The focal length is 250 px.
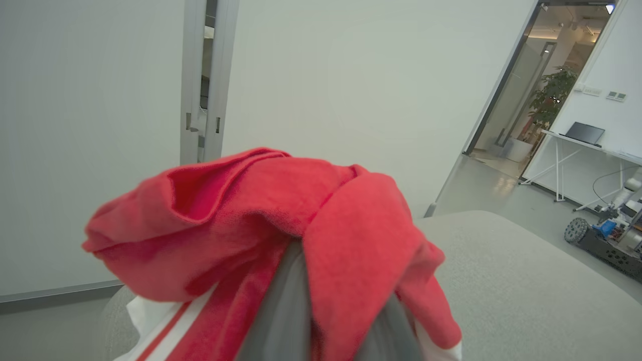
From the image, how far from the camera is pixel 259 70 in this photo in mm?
533

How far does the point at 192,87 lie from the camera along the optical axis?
501 millimetres

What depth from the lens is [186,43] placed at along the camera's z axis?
0.457 metres

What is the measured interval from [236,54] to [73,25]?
265 millimetres

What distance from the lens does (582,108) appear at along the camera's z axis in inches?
101.50

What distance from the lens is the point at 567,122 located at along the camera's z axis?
2.696 meters

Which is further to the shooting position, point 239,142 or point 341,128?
point 341,128

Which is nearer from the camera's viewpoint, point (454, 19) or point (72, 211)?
point (72, 211)

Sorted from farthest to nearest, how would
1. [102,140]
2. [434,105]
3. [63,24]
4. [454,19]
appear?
[434,105] > [454,19] > [102,140] > [63,24]

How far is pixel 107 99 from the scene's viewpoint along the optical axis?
442 mm

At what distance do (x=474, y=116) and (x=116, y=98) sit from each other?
1.139 metres

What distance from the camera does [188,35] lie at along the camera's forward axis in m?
0.453

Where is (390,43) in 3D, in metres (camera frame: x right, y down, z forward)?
(0.183, -0.403, 0.629)

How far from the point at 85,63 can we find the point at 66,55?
27mm

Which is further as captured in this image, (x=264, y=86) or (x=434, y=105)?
(x=434, y=105)

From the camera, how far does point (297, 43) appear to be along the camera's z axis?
1.751ft

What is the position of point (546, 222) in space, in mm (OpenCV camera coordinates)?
(2259, 240, 2353)

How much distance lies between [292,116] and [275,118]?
0.046 meters

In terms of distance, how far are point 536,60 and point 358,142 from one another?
4.472 meters

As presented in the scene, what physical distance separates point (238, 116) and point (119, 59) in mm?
233

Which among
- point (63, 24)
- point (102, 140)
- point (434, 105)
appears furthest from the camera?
point (434, 105)

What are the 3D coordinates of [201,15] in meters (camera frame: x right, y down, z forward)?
(-0.223, -0.343, 0.445)

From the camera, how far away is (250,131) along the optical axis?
1.965 feet
